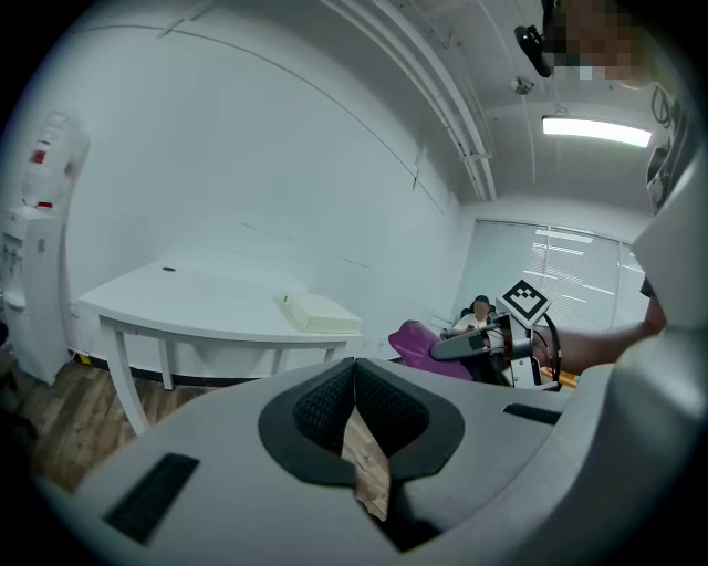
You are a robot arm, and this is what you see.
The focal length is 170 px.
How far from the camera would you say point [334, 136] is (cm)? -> Approx. 100.8 cm
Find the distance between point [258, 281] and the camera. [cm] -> Approx. 92.1 cm
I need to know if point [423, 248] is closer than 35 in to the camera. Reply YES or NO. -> NO
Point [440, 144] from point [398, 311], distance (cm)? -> Approx. 261.5 cm
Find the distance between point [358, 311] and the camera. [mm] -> Approx. 1507 mm
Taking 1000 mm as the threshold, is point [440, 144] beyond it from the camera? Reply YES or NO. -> YES
